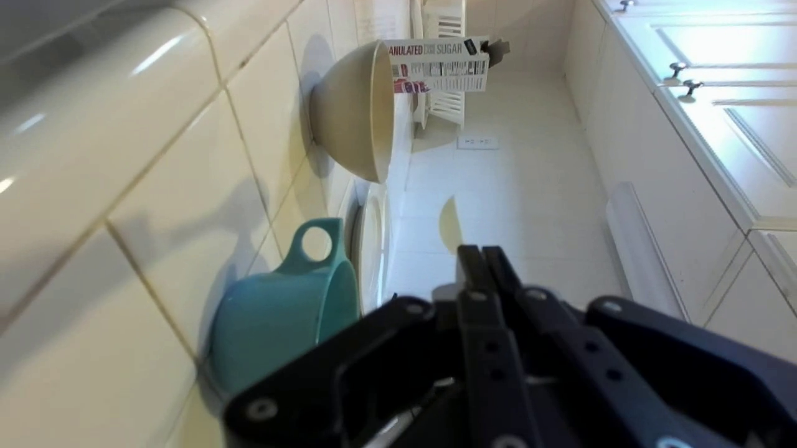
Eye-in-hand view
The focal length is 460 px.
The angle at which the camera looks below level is 7 deg.
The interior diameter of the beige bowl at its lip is 12 centimeters.
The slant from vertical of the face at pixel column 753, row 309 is 88 deg.
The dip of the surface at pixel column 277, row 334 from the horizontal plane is 77 deg.
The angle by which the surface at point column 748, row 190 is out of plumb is 1 deg.
